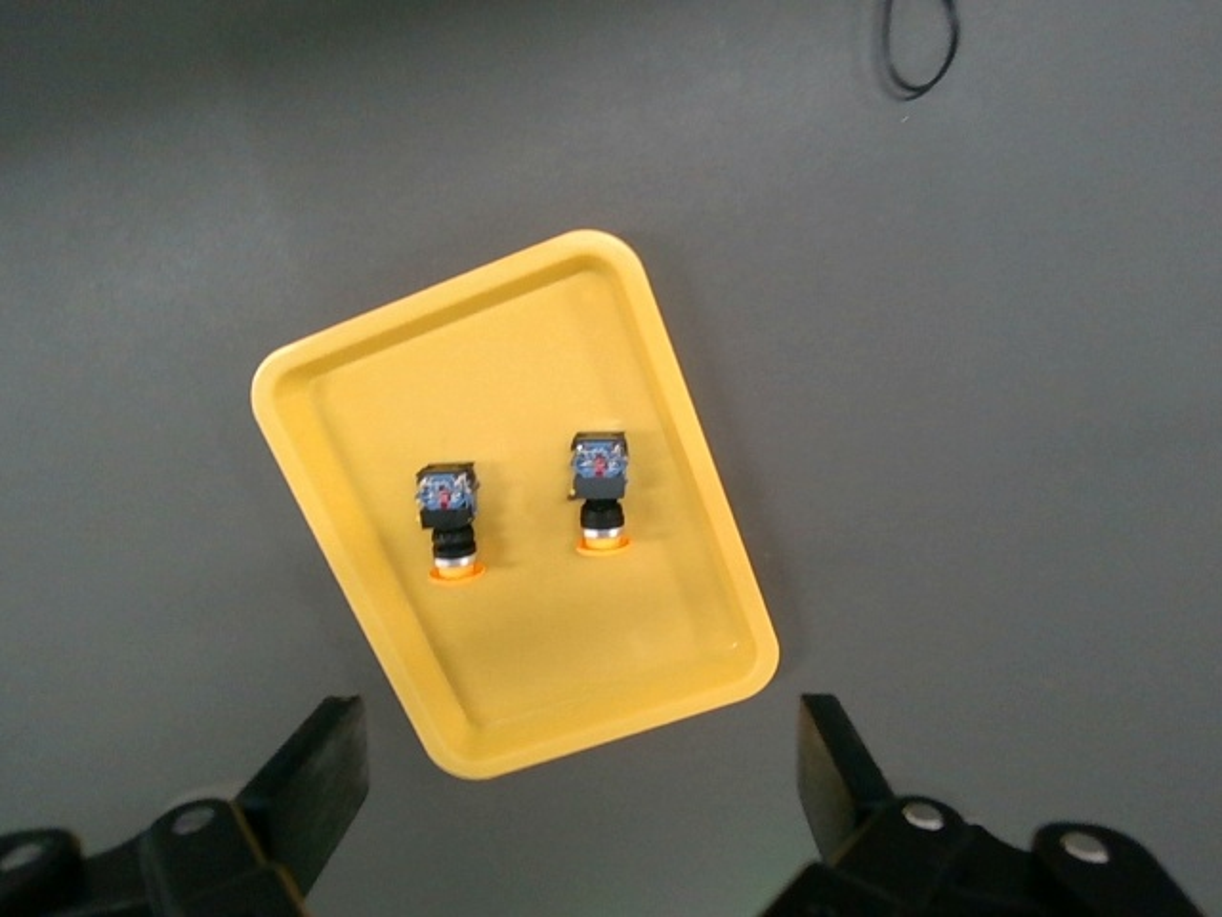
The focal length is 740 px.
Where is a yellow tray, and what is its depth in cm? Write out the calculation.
Pixel: (558, 654)
Endpoints: (430, 289), (595, 744)
Size in pixels = sqrt((595 - 430)^2 + (744 - 289)^2) = 484 px
Real size ≈ 33.2 cm
Depth = focal length * real size / size in pixels = 740 * 33.2 / 484 = 50.8 cm
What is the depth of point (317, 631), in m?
0.549
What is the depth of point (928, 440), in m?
0.495
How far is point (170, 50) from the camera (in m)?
0.451
